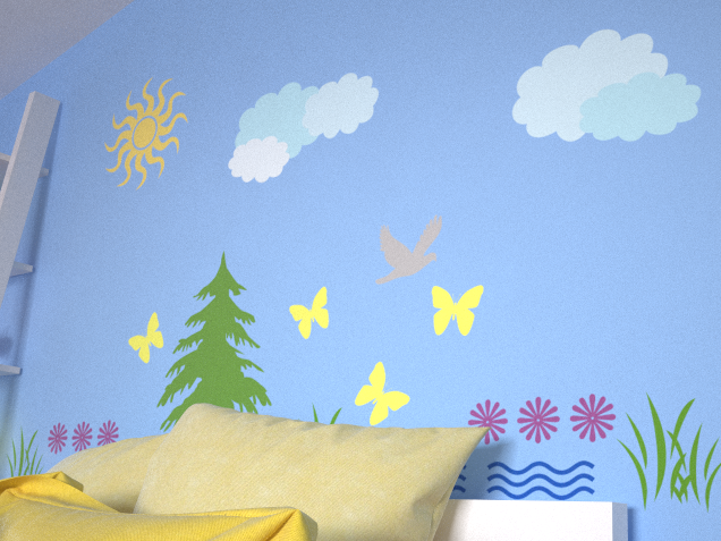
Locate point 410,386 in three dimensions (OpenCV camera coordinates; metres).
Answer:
(0.09, 0.21, 1.80)

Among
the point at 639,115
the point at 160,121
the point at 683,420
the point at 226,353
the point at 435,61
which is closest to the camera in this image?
the point at 683,420

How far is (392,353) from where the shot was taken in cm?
185

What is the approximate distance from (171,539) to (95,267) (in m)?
1.40

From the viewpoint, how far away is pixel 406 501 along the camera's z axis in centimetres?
147

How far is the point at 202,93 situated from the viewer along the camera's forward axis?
2383mm

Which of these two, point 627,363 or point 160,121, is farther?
point 160,121

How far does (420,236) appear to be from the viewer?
1.87 m

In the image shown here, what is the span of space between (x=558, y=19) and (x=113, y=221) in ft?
4.05

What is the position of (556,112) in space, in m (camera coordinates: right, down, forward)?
(0.34, -0.27, 1.74)

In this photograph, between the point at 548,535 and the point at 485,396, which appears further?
the point at 485,396

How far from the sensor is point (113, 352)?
2.37 m

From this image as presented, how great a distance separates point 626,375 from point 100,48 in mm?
1774

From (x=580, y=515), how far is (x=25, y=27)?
2.01m

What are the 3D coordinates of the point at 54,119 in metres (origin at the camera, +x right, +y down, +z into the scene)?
(-0.82, -0.41, 2.73)

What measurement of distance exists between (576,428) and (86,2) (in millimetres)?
1771

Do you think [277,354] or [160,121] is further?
[160,121]

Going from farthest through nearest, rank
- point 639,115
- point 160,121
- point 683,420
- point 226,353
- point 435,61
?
point 160,121, point 226,353, point 435,61, point 639,115, point 683,420

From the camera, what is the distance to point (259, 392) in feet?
6.70

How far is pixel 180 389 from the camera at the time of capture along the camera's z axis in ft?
7.20

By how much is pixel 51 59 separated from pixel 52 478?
5.28 feet

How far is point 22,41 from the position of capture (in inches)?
108

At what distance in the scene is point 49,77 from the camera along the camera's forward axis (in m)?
2.84
